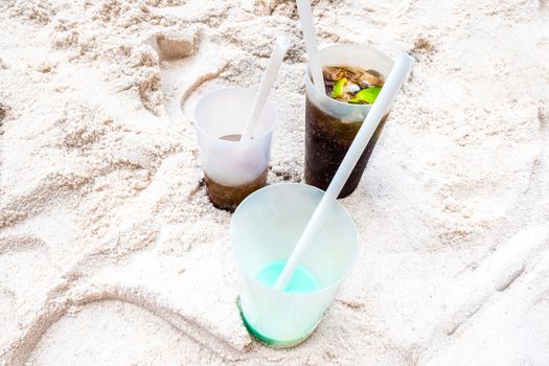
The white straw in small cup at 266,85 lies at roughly 506 mm from the camera.
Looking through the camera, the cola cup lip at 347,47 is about 583 mm away.
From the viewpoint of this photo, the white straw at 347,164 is 463 mm away.
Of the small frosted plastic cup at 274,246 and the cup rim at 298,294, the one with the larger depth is the small frosted plastic cup.
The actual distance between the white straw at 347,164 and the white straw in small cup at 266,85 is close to 95 mm.
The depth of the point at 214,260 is 559 mm.
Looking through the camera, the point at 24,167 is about 599 mm away.
